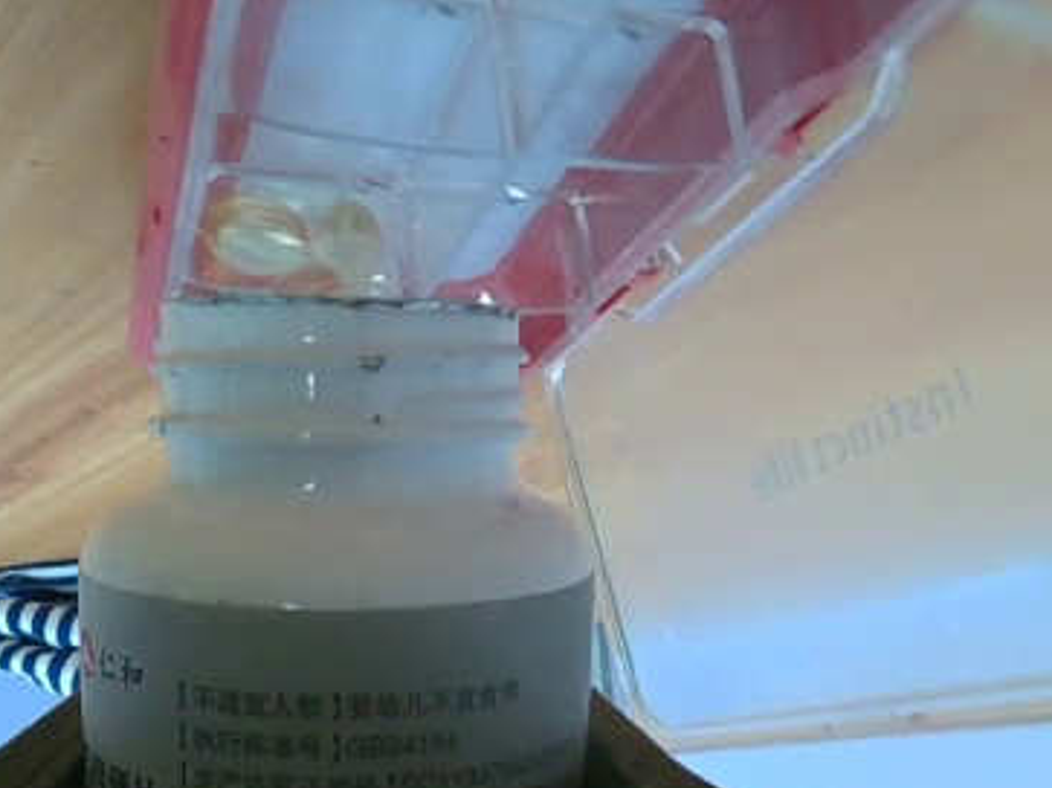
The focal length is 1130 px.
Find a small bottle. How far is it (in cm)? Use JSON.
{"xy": [334, 624], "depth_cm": 8.8}
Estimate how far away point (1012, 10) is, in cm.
12.5
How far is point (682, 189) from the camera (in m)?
0.132
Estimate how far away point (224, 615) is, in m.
0.089
